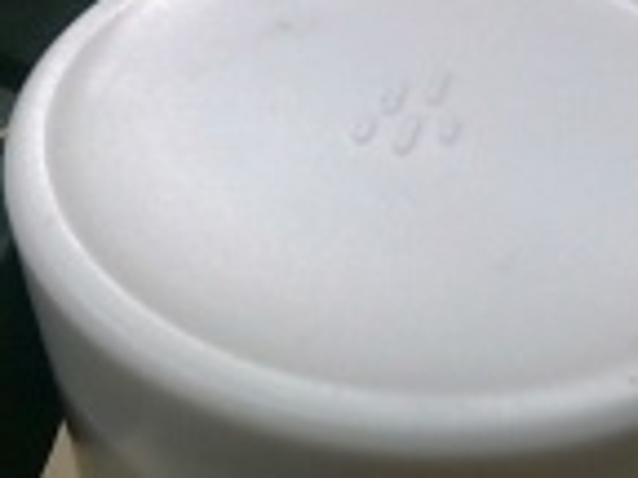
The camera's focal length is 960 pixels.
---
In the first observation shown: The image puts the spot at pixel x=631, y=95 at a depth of 83 mm.
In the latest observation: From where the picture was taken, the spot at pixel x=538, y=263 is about 70 mm away.
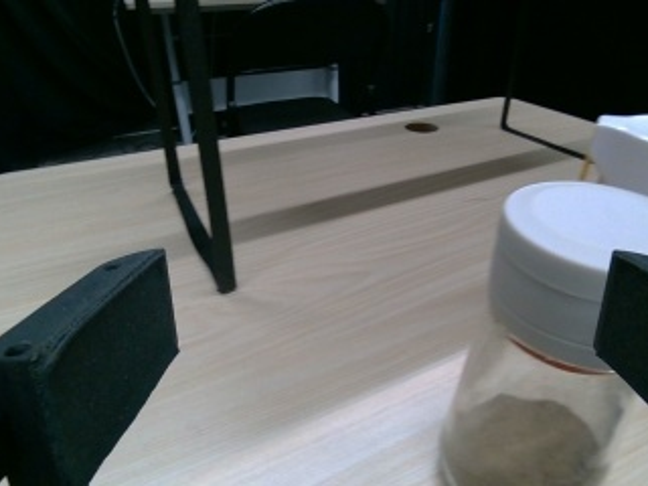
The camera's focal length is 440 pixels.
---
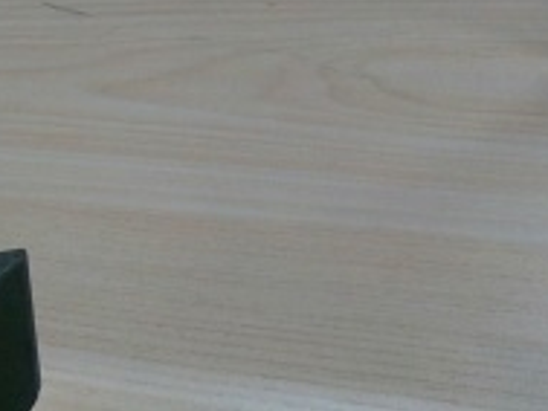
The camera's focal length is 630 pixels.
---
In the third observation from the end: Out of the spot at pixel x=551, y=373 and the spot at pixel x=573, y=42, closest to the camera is the spot at pixel x=551, y=373.
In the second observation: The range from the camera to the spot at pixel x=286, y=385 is 259 mm.
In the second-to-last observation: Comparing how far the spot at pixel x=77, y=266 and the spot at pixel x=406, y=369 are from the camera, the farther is the spot at pixel x=77, y=266.
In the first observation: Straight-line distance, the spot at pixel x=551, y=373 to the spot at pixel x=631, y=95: 30 mm.
